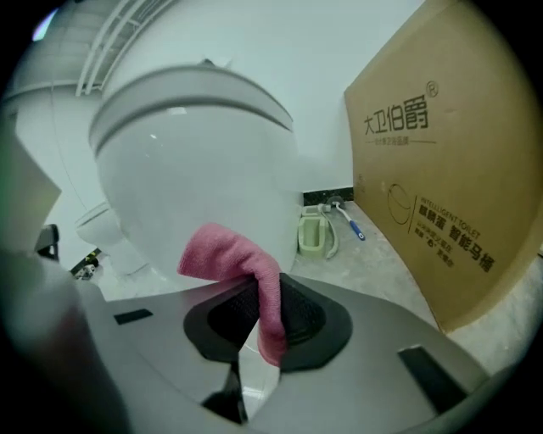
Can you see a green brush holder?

Yes

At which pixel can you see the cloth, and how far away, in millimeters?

(247, 272), 95 millimeters

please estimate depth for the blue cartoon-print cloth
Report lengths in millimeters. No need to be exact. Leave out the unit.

Blue cartoon-print cloth not found

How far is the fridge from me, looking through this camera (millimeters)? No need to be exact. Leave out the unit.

Not in frame

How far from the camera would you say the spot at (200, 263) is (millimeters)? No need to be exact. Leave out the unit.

91

